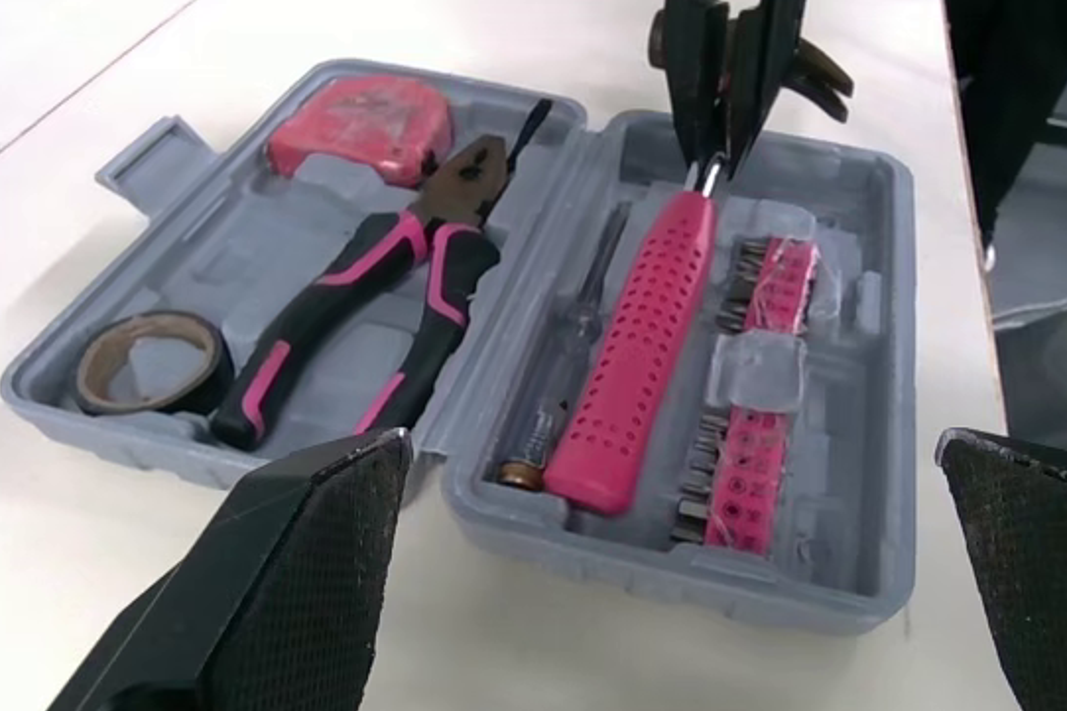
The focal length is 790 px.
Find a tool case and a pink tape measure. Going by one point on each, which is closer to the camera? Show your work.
Tool case: pixel (174, 219), depth ≈ 26.0 cm
Pink tape measure: pixel (371, 123), depth ≈ 29.8 cm
Compare the depths: 26.0 < 29.8
Closer to the camera: tool case
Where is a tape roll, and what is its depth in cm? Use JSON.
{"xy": [140, 359], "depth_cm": 23.1}
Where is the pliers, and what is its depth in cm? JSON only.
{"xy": [321, 316], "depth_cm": 24.0}
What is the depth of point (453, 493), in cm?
19.9
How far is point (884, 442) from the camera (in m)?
0.219
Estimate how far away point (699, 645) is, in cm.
19.3
